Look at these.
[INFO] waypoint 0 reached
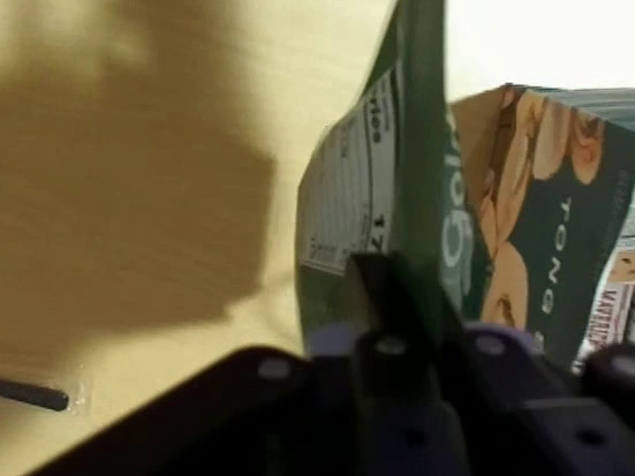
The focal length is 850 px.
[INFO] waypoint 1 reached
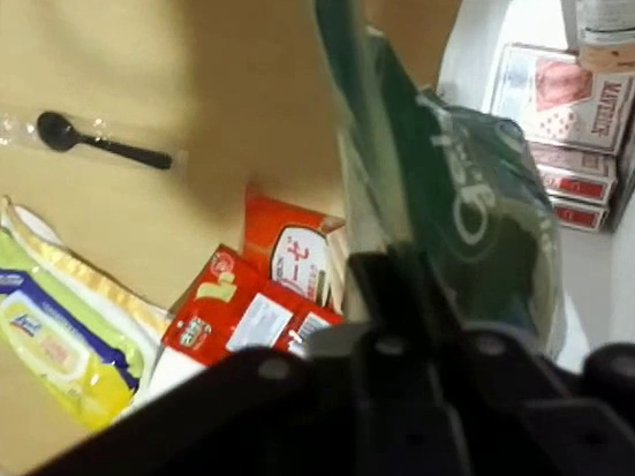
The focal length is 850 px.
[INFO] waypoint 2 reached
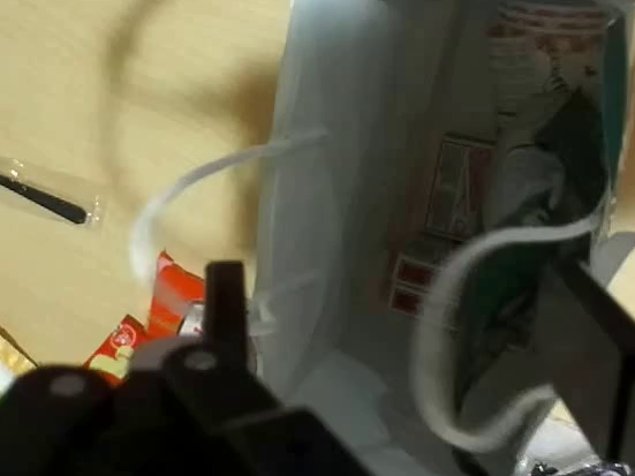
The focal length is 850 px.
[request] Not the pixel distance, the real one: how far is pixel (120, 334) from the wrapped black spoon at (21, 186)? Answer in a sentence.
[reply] The distance separating pixel (120, 334) and the wrapped black spoon at (21, 186) is roughly 15.0 cm.
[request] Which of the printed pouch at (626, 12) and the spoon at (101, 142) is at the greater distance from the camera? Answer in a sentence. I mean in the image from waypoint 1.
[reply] Between the printed pouch at (626, 12) and the spoon at (101, 142), the greater distance from the camera belongs to the spoon.
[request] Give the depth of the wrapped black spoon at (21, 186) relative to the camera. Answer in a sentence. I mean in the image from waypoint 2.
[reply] The camera sees the wrapped black spoon at (21, 186) at a depth of 68.5 cm.
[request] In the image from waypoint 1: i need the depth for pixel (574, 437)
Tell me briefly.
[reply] The camera depth at pixel (574, 437) is 10.1 cm.
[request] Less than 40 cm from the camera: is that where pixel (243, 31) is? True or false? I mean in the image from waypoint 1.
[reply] False
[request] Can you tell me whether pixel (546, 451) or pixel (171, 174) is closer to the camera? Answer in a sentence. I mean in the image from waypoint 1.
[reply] Looking at pixel (546, 451) and pixel (171, 174), what sits nearer the lens is pixel (546, 451).
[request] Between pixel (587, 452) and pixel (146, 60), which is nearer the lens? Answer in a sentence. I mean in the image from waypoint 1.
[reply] Checking pixel (146, 60) against pixel (587, 452), the one with less depth is pixel (587, 452).
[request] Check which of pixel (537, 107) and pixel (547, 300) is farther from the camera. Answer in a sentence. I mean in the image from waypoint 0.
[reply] Of pixel (537, 107) and pixel (547, 300), the one with the larger depth is pixel (537, 107).
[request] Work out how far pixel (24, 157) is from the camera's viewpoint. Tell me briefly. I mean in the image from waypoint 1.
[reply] Along the camera's viewing axis, pixel (24, 157) is 78.7 cm out.
